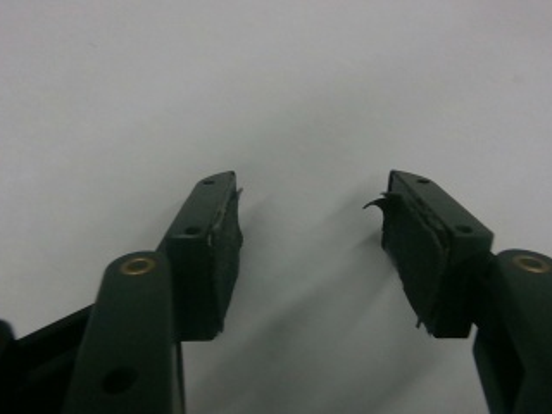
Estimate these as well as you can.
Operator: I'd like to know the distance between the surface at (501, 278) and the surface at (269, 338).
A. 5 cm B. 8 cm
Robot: B
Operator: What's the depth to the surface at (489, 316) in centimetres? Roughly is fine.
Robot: 7 cm
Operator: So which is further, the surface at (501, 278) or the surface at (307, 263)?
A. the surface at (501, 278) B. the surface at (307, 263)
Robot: B
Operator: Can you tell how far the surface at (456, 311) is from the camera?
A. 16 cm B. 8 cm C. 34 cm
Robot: B
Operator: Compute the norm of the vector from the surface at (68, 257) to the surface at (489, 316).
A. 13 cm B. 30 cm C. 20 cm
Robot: A
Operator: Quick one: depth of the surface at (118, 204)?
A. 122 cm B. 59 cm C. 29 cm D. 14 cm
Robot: D
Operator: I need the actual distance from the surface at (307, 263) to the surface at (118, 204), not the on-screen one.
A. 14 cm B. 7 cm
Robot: B
